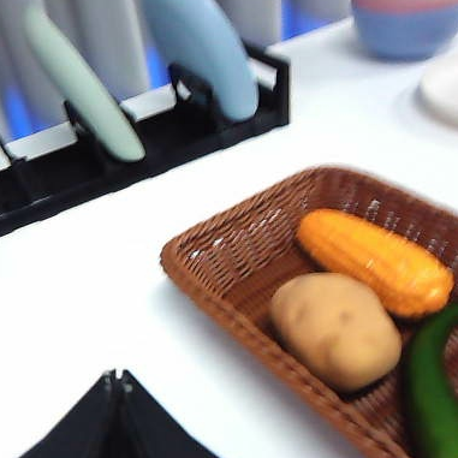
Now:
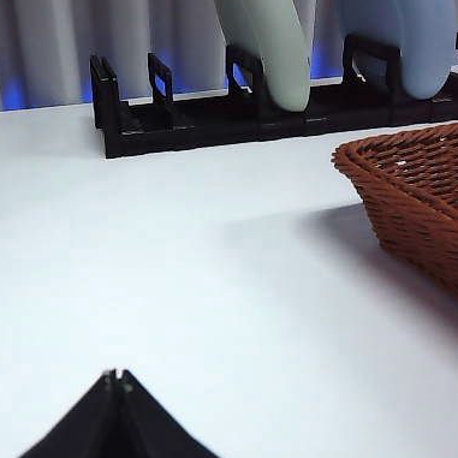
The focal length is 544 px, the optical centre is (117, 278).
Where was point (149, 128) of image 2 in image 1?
[10, 205]
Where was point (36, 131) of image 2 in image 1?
out of view
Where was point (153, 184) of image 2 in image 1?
[26, 271]
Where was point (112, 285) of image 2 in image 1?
[7, 411]
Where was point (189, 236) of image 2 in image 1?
[64, 333]
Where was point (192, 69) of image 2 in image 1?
[41, 105]
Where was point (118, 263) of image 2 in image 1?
[8, 383]
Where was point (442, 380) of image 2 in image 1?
[264, 451]
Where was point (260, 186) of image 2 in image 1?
[118, 255]
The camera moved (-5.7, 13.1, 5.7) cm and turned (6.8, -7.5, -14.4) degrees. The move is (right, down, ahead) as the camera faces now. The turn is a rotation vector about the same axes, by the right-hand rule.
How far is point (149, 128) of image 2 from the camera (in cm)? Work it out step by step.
Match in image 1: (10, 205)
Lens distortion: small
With the camera's turn undone = (10, 205) rotated by (-6.8, 7.5, 14.4) degrees = (95, 255)
Disparity in y = 255 - 128 = 127 px
Pixels from centre = 255 - 278 = -23 px
Depth = (focal length * move down - pixels from centre * move ahead) / disparity = (544 * 13.1 - (-23) * 5.7) / 127 = (7126.4 - (-131.1)) / 127 = 7257.5 / 127 = 57.1 cm
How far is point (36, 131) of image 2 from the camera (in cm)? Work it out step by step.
Match in image 1: out of view, so can't triangulate
Depth ≈ 65.4 cm
